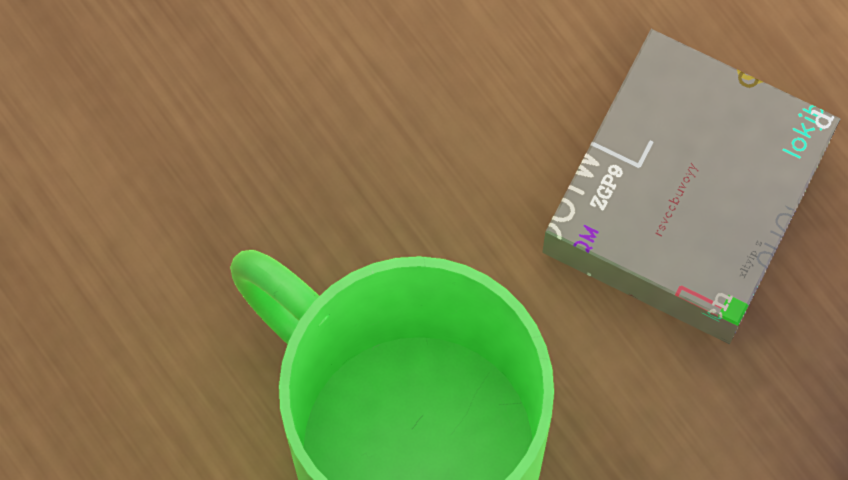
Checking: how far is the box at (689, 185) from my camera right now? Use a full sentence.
The camera is separated from the box at (689, 185) by 87.4 cm.
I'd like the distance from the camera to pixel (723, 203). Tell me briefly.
The distance from the camera to pixel (723, 203) is 87.3 cm.
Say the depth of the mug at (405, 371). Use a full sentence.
Seen from the camera, the mug at (405, 371) lies at a depth of 88.1 cm.
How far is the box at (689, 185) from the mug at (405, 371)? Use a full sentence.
The segment joining the box at (689, 185) and the mug at (405, 371) has a length of 11.3 cm.
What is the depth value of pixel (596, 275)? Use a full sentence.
In this image, the depth of pixel (596, 275) is roughly 88.9 cm.
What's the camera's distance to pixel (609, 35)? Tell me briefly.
Pixel (609, 35) appears at a camera distance of 91.8 cm.
